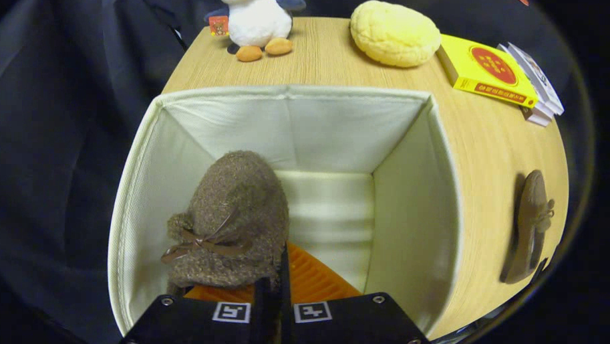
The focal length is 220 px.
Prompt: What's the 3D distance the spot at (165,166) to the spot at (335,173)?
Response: approx 18.4 cm

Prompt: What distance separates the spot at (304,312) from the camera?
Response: The depth is 6.8 cm.

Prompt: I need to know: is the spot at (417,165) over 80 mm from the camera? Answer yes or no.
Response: Yes.

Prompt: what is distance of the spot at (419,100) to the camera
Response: Close to 12.9 cm.

